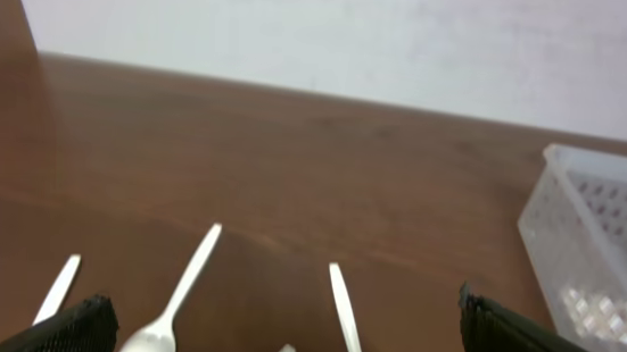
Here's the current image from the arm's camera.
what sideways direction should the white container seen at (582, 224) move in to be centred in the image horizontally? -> Left.
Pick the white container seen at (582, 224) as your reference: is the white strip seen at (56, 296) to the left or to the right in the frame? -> Left.
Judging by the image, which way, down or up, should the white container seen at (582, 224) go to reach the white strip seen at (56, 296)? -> Down.
